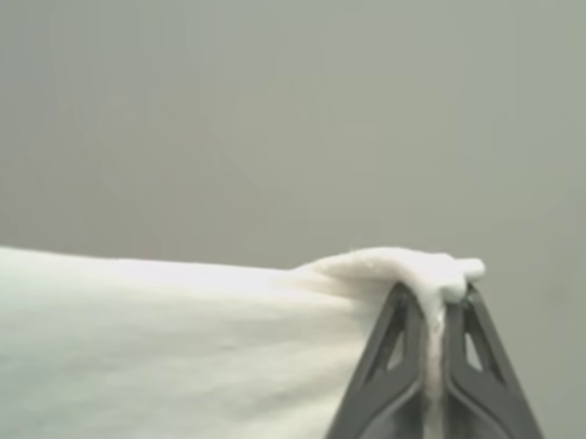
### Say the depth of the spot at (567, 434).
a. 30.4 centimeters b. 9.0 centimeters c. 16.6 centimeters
a. 30.4 centimeters

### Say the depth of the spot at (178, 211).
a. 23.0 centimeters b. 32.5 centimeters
b. 32.5 centimeters

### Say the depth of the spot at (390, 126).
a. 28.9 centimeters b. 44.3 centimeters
a. 28.9 centimeters

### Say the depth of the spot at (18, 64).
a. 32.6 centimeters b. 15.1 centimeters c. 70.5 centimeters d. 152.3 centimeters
a. 32.6 centimeters

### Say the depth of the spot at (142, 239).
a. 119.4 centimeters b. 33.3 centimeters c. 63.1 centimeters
b. 33.3 centimeters

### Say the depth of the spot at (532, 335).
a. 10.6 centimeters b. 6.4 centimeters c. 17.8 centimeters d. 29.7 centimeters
d. 29.7 centimeters

